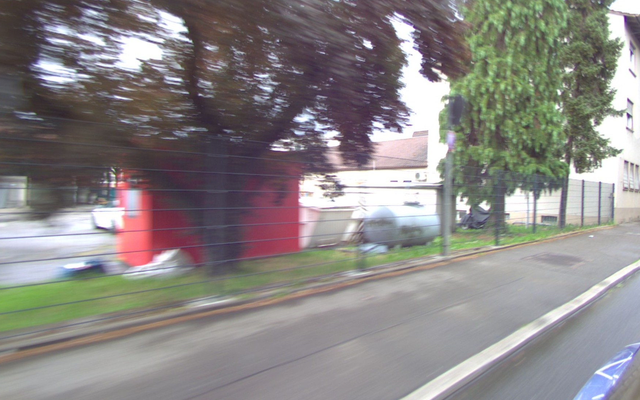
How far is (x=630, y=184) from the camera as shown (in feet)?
60.9

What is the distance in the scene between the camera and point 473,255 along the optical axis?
25.4 ft

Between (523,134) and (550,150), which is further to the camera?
(550,150)

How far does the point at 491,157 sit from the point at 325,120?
8978mm

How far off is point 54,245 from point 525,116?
15367 mm

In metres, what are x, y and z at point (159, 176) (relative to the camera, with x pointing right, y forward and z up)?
(-2.76, 6.19, 0.39)

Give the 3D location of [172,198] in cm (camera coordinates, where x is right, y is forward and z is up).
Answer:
(-239, 584, 2)

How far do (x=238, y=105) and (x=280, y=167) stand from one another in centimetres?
235

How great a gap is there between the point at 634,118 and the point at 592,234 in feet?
37.0

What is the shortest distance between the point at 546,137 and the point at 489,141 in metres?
1.67

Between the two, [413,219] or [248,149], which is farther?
[413,219]

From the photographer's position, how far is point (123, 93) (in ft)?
16.8

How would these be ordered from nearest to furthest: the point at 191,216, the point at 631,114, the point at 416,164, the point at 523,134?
the point at 191,216
the point at 523,134
the point at 631,114
the point at 416,164

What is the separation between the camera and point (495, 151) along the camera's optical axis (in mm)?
12384

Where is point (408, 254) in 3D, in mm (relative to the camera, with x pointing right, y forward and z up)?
(2233, 9218, -1322)

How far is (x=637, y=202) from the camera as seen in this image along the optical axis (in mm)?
19900

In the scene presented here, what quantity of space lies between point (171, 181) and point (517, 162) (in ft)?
35.4

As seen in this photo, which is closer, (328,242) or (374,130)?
(374,130)

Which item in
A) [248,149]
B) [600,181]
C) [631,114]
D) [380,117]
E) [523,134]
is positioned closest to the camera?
[248,149]

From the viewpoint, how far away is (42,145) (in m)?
4.84

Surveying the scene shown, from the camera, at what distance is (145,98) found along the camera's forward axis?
17.6 feet

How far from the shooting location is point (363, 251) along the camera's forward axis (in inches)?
388

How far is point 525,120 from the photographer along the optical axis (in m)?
11.9
